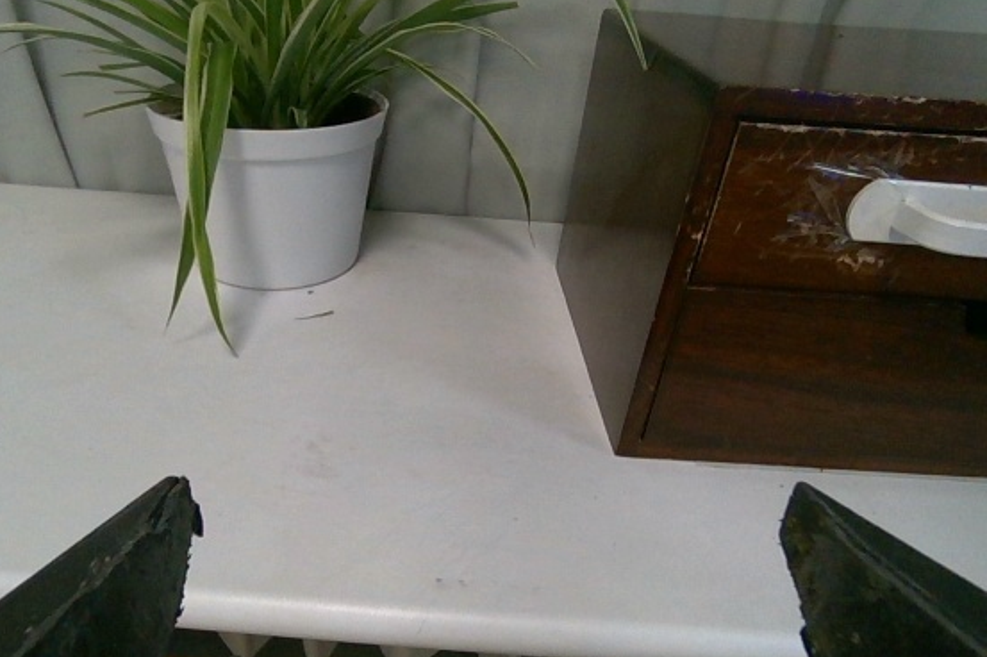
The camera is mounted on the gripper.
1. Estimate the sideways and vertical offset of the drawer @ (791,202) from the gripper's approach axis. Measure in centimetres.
16.3 cm to the right, 2.8 cm down
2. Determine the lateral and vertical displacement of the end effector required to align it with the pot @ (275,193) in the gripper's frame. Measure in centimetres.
10.8 cm to the left, 7.5 cm down
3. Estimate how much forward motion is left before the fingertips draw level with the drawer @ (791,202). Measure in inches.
9.5 in
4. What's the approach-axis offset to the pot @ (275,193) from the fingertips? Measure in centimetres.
41.9 cm
